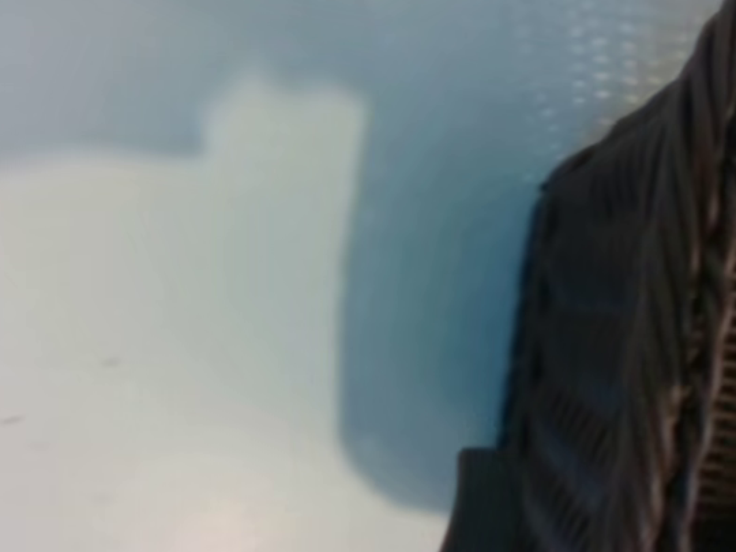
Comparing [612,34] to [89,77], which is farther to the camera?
[612,34]

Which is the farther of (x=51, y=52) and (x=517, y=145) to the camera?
(x=517, y=145)

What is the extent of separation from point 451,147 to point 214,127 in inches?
3.07

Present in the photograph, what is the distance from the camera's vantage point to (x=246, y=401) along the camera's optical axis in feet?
0.75

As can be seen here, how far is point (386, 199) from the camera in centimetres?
23.0

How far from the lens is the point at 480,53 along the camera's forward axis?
0.755 ft

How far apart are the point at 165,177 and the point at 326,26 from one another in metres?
0.07

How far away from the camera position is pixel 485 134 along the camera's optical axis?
237 mm

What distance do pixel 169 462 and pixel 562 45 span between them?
189 millimetres

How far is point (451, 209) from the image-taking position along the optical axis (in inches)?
9.42

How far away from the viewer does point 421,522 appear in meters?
0.26

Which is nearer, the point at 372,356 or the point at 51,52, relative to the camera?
the point at 51,52

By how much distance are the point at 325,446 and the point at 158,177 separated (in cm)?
10.5

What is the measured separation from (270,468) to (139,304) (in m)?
0.07

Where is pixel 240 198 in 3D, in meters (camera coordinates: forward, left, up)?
(0.213, 0.038, 0.023)

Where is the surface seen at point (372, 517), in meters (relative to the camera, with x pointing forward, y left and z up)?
(0.255, -0.002, -0.086)

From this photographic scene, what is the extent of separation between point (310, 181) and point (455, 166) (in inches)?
2.01

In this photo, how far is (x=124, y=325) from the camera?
21.0 cm

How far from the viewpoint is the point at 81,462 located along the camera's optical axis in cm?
21.4

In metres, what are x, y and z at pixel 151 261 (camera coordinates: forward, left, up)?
(0.208, 0.063, 0.004)

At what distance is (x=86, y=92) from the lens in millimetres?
192
